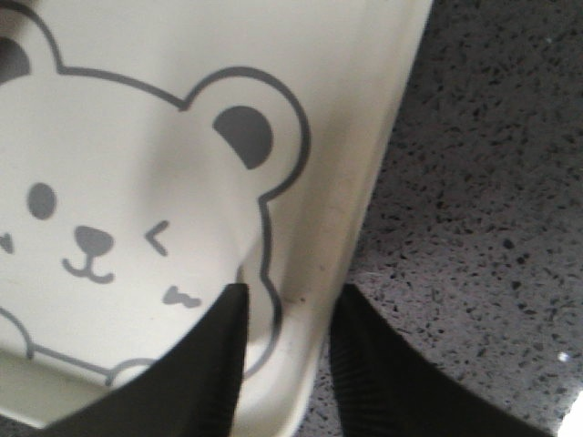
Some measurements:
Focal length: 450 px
the point at (163, 137) camera depth:
0.143 meters
the point at (256, 314) camera depth:
0.145 meters
the point at (91, 173) camera depth:
0.148 meters
